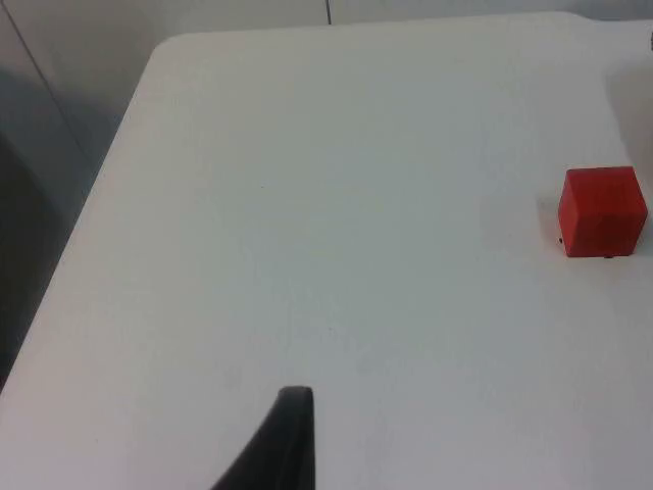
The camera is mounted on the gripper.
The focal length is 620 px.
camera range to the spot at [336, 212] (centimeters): 55
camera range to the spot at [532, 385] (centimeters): 43
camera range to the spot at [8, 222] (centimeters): 100
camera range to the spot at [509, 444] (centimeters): 40
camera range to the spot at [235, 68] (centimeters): 72
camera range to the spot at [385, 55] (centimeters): 70
